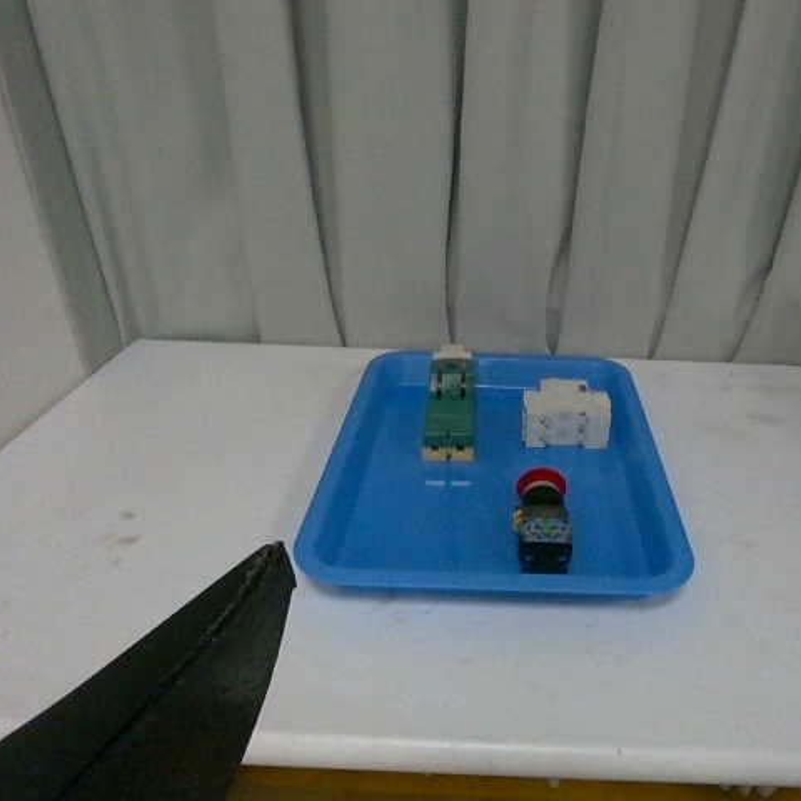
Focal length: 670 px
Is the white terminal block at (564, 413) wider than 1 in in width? Yes.
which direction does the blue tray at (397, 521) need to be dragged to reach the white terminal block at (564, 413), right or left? Right.
